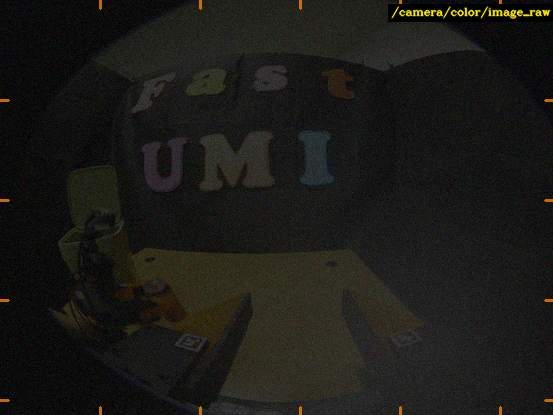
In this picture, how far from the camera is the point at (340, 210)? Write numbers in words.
Thirty-three inches
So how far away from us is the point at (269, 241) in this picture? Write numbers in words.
Thirty-four inches
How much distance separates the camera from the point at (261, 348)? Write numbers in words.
Eleven inches
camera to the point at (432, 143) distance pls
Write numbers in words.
Twenty-three inches
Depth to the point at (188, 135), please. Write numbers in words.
Thirty-three inches
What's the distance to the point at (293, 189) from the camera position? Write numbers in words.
Thirty-three inches
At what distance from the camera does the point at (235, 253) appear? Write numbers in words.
Thirty-four inches
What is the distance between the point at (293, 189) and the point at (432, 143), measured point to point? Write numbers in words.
Twenty-seven inches
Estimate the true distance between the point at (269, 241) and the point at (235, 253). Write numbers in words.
Seven inches
